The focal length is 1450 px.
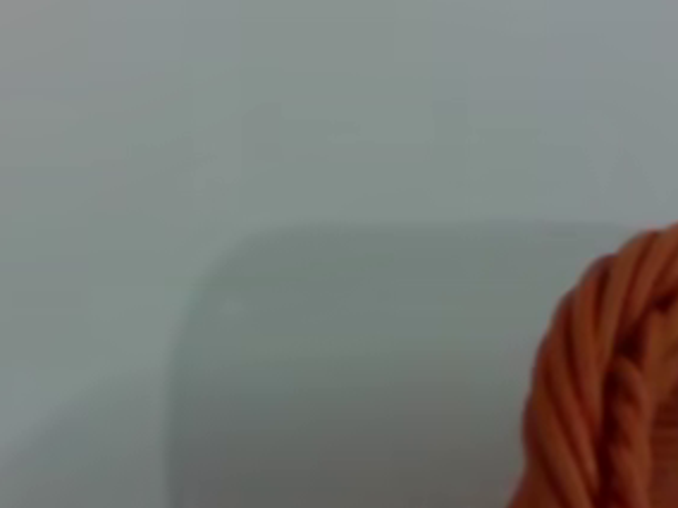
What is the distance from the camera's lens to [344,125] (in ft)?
0.96

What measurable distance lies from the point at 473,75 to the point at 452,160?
0.02 meters

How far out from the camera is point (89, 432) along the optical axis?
25.3 centimetres

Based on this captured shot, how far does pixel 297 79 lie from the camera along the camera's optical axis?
29.4 centimetres

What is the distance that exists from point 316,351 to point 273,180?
35 mm

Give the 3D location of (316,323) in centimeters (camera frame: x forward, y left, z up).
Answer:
(27.6, 0.4, -1.3)

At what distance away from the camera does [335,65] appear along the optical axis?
0.978 feet

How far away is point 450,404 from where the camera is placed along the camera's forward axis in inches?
11.01

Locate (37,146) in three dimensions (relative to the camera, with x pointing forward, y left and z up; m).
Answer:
(0.268, 0.056, 0.020)

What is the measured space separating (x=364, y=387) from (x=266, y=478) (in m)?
0.03

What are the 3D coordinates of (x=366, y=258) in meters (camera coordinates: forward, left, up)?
(0.284, -0.005, -0.001)

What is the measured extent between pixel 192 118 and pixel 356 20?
44 millimetres

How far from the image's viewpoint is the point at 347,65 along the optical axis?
0.30 m

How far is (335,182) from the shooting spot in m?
0.29

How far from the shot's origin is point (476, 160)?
30.2 centimetres

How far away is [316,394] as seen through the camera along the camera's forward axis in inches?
10.65

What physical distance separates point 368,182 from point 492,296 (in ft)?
0.11

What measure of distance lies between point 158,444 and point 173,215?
4.5 centimetres
